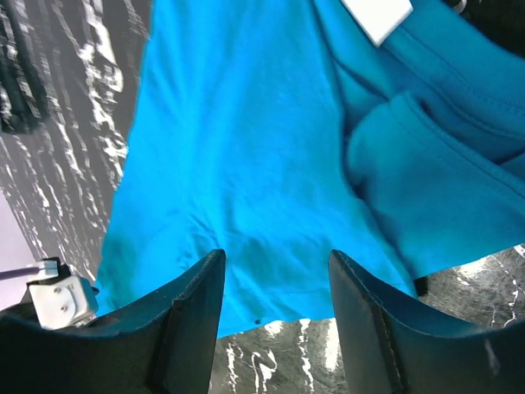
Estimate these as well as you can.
How far is the teal cloth at (291, 140) from where the fingertips are?
Answer:
6.3 centimeters
